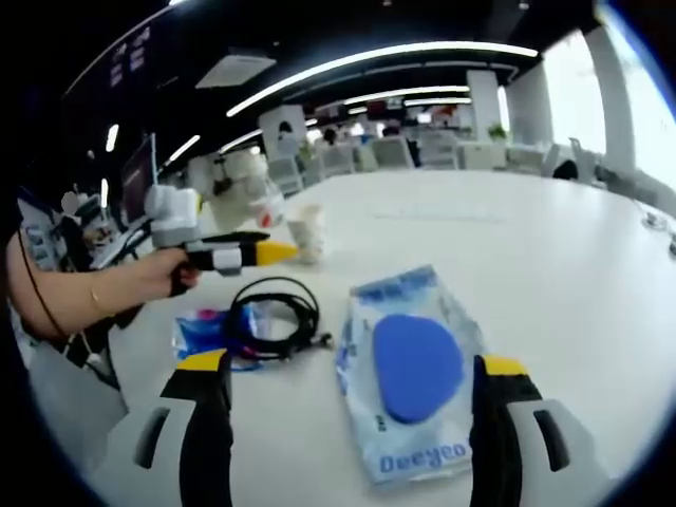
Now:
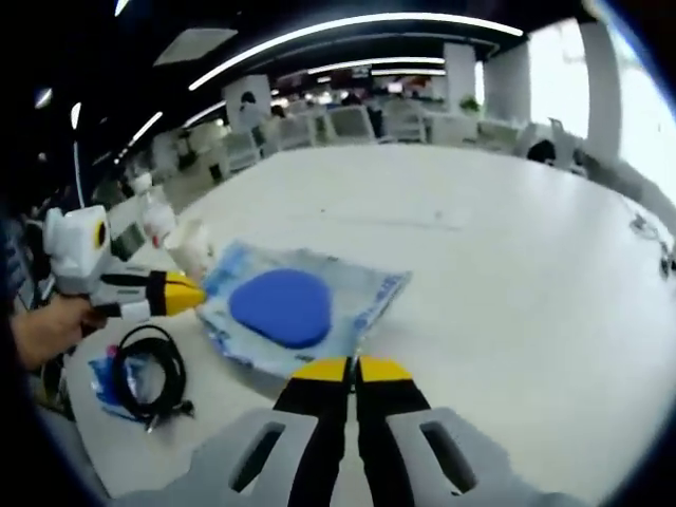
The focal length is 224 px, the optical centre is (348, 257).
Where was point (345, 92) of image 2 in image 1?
[381, 123]
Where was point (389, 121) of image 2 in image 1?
[424, 152]
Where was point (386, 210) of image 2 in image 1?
[452, 214]
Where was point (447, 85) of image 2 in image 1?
[473, 112]
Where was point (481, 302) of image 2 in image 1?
[529, 261]
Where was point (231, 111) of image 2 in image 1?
[268, 139]
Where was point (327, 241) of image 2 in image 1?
[416, 231]
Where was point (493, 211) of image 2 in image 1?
[528, 214]
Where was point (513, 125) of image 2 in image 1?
[539, 149]
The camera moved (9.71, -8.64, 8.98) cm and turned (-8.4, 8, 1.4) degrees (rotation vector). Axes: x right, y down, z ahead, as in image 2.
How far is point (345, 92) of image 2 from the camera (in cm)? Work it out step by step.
Same point in image 1: (381, 123)
Lens distortion: too large to triangulate
Estimated depth: about 253.3 cm
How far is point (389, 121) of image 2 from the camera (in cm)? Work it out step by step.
Same point in image 1: (424, 152)
Lens distortion: too large to triangulate
Estimated depth: about 248.7 cm
